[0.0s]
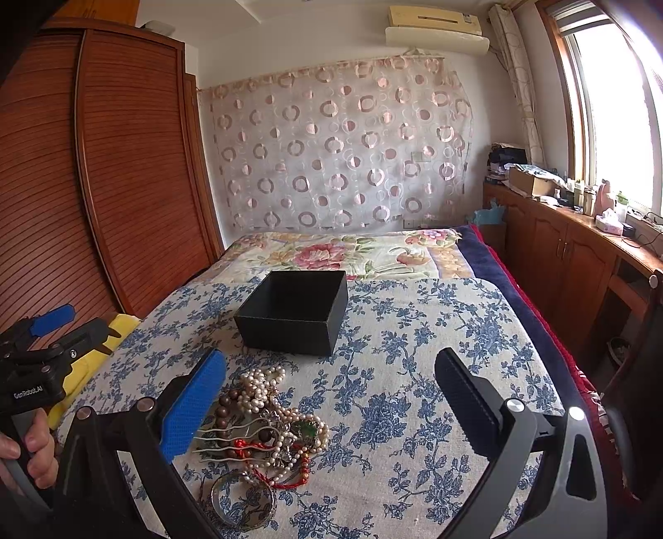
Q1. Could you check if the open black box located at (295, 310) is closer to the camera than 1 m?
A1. Yep.

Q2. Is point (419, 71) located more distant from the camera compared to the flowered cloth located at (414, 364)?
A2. Yep.

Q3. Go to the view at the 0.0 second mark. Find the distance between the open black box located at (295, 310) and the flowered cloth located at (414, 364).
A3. About 0.21 m.

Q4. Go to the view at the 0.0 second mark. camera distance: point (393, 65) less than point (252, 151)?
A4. Yep.

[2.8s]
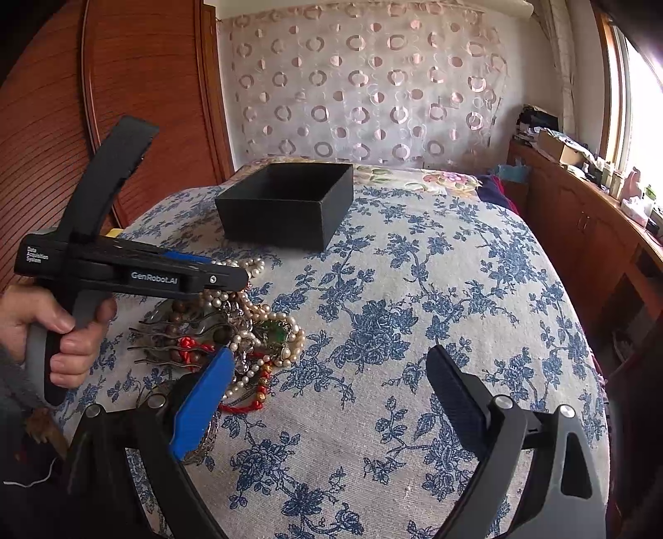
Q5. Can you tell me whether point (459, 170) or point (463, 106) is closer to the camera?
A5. Point (463, 106).

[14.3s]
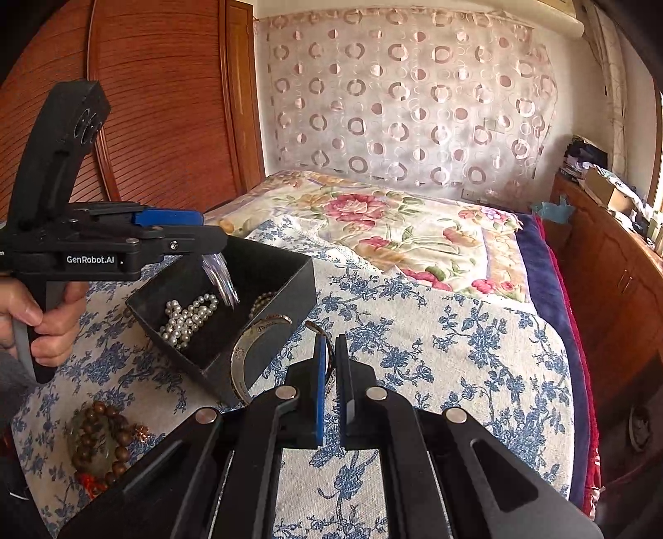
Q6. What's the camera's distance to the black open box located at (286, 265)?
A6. About 0.22 m.

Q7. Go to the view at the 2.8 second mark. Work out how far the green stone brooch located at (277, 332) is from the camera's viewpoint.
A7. About 0.17 m.

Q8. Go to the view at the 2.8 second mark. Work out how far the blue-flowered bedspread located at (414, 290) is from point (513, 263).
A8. About 0.14 m.

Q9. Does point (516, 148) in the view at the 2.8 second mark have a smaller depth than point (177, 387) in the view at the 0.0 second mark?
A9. Nope.

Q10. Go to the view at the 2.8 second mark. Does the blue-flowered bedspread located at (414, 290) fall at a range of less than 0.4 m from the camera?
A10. Yep.

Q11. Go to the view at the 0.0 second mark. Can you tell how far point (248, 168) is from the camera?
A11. About 2.07 m.

